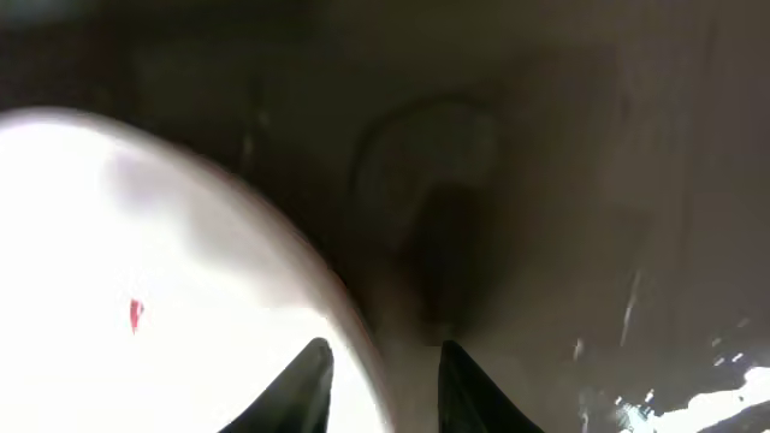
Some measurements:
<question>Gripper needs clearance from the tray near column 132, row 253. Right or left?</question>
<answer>Right</answer>
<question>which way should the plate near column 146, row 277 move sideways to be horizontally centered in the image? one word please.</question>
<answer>Right</answer>
